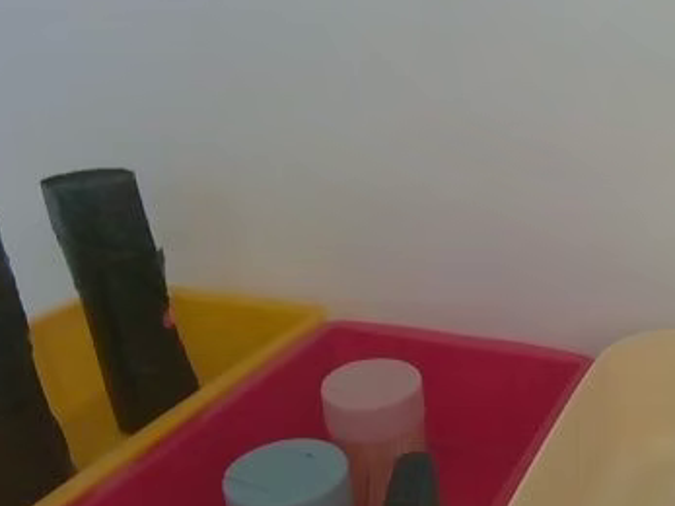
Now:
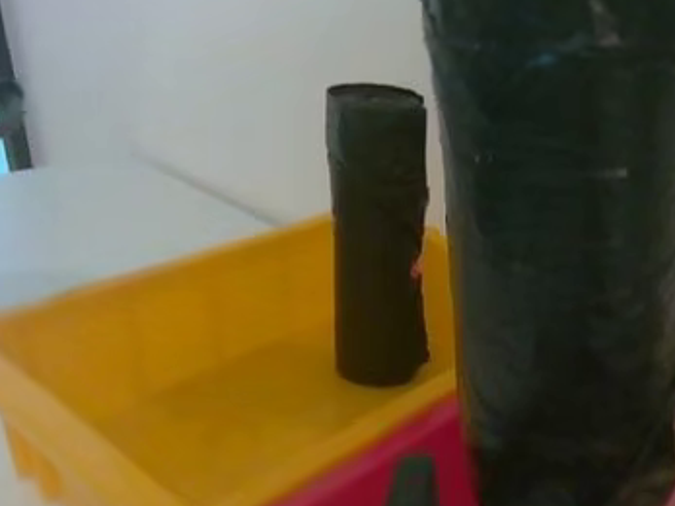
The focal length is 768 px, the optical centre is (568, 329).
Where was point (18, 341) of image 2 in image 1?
out of view
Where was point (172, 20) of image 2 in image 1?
out of view
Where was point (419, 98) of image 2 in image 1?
[129, 173]
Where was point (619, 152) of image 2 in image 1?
moved
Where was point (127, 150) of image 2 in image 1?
out of view
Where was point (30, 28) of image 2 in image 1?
out of view
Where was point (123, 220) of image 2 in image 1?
out of view
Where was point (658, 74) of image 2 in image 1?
moved
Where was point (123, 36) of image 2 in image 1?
out of view
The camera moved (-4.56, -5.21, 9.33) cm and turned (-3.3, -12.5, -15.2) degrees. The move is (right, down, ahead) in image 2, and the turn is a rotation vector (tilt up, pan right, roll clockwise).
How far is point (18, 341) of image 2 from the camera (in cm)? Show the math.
Same point in image 1: out of view, so can't triangulate
Estimated depth ≈ 33.8 cm
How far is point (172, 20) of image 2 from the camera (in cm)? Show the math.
Same point in image 1: out of view, so can't triangulate
Estimated depth ≈ 59.7 cm
